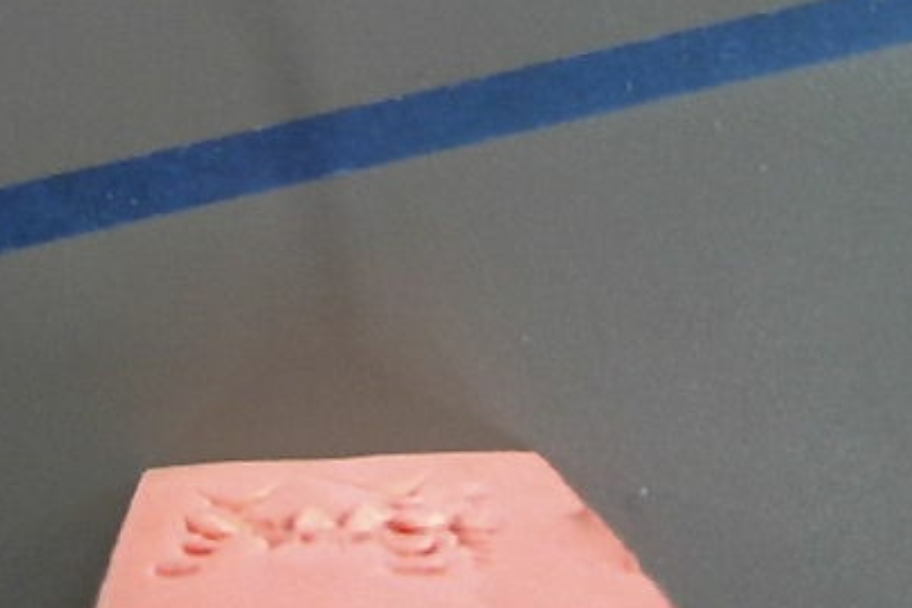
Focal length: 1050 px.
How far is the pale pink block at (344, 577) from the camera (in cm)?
11.7
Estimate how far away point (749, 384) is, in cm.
16.7
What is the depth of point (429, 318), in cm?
16.4
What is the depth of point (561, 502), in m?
0.140
